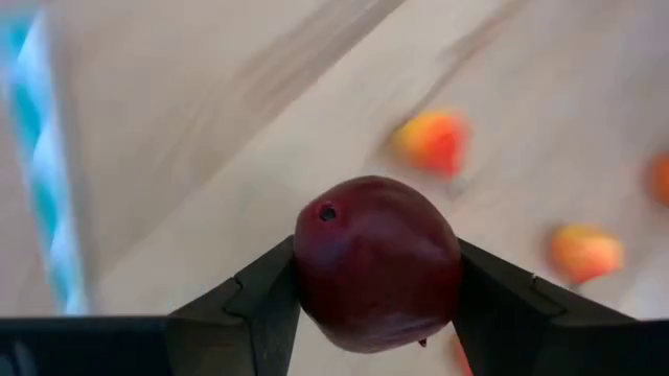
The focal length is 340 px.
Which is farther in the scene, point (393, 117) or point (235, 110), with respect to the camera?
point (393, 117)

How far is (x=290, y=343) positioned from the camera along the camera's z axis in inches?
3.35

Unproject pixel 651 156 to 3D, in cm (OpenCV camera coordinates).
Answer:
(21.8, -2.3, 23.1)

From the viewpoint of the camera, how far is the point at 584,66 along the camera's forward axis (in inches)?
8.48

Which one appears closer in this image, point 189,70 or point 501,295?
point 501,295

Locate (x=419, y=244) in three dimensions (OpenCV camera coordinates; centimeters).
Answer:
(2.0, 1.3, 8.0)

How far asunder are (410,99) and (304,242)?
0.401 ft

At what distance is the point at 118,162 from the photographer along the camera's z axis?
140 mm

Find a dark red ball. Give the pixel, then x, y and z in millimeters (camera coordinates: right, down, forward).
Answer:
[377, 262], at (10, 17, 79)

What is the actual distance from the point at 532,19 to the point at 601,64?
0.061m

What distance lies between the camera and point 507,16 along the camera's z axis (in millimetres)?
199

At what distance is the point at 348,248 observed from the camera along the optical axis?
3.12 inches

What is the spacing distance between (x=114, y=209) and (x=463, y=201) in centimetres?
17.0

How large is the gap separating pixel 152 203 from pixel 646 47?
1.061ft

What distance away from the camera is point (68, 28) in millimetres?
137

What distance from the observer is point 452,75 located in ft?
0.614

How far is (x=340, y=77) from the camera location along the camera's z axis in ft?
0.554

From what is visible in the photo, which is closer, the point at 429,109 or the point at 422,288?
the point at 422,288
